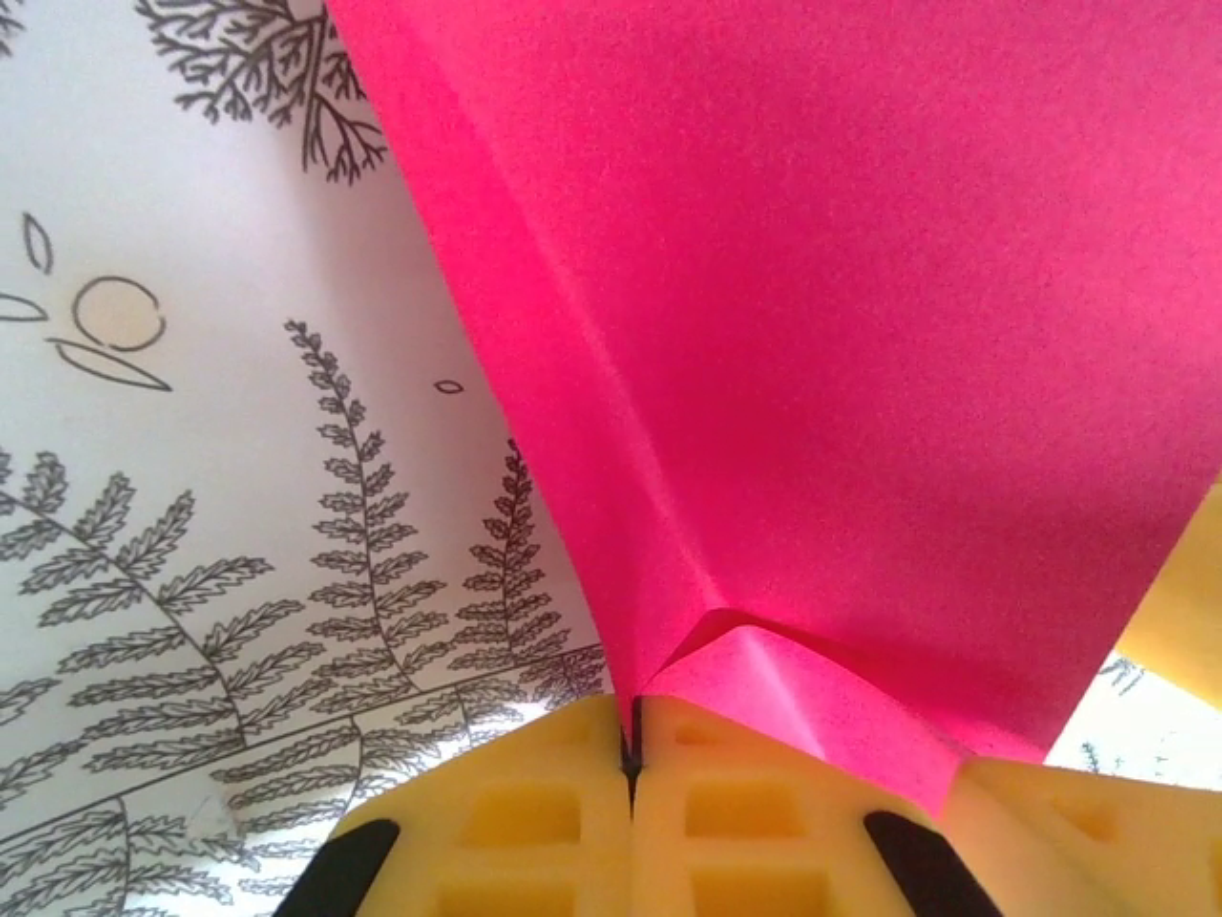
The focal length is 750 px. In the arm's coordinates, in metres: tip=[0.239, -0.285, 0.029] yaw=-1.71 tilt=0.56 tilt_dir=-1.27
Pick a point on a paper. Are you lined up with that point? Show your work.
Paper: at (833, 287)
Spot straight below the gripper: (577, 678)
Offset right in the picture ~ 0.026 m
Offset up in the picture ~ 0.054 m
Picture right, in the arm's axes = (cos(yaw), sin(yaw)) = (cos(-1.71), sin(-1.71)) = (-0.139, -0.990)
Picture up, in the arm's axes = (-sin(yaw), cos(yaw)) = (0.990, -0.139)
Move = offset right * picture right + offset up * picture up = 0.026 * (-0.139, -0.990) + 0.054 * (0.990, -0.139) = (0.050, -0.033) m
Goal = tip + move = (0.239, -0.285) + (0.050, -0.033) = (0.289, -0.318) m
Length of the move = sqrt(0.050**2 + (-0.033)**2) = 0.060 m
Lined up (within 0.02 m)? 0.060 >= 0.02, so no
